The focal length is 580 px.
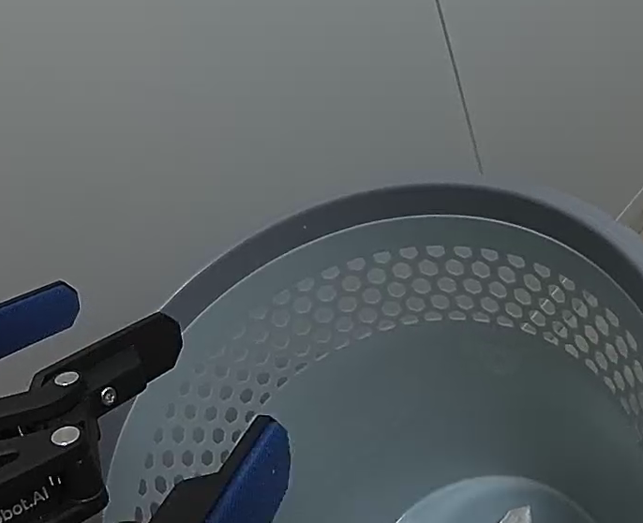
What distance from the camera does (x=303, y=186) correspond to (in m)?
0.418

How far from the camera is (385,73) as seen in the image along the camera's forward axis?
0.422 meters

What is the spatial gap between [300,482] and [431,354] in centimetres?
12.4

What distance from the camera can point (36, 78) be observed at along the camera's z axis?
11.12 inches

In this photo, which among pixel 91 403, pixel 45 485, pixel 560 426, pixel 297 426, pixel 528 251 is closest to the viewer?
pixel 45 485

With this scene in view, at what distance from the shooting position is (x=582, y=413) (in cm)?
27.7

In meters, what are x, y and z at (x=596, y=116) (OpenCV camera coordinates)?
(0.320, -0.177, 0.614)

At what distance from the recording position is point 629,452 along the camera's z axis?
23.7 cm

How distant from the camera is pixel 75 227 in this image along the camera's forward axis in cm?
32.9

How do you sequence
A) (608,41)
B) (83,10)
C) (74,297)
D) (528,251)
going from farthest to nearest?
(608,41)
(83,10)
(528,251)
(74,297)

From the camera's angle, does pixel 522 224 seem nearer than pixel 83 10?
Yes

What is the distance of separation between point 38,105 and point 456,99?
33.5 centimetres

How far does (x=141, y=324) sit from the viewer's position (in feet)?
0.551

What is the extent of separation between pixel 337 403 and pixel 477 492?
14.6cm

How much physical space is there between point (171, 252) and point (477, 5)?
316 millimetres

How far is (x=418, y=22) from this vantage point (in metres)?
0.418

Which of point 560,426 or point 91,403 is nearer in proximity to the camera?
point 91,403

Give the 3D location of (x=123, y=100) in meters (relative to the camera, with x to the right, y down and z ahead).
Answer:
(-0.121, -0.092, 0.319)

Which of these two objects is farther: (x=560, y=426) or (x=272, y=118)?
(x=272, y=118)

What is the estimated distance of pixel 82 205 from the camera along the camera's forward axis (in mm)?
327

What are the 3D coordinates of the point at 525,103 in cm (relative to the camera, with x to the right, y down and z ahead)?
(19.5, -15.8, 52.7)

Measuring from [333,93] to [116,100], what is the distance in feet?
0.519

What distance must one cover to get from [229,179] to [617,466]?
29.5 cm
